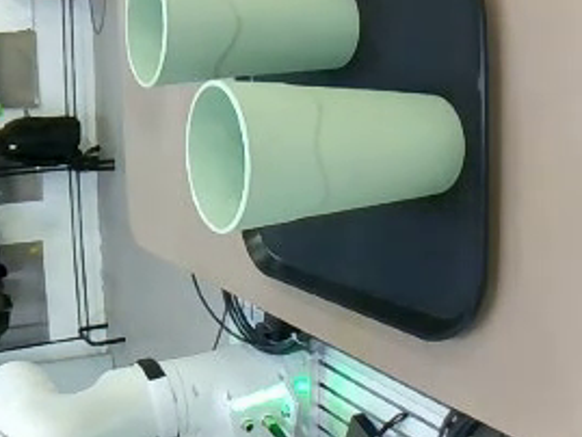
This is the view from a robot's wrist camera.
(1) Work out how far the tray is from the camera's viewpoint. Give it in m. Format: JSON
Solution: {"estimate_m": 0.547}
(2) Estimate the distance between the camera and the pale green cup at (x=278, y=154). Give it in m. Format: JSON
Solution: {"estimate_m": 0.410}
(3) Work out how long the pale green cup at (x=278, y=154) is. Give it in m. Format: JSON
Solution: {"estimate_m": 0.173}
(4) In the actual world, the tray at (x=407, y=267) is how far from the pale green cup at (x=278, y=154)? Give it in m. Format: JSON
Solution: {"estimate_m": 0.183}
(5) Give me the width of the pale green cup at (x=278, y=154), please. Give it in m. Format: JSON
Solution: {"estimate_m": 0.070}
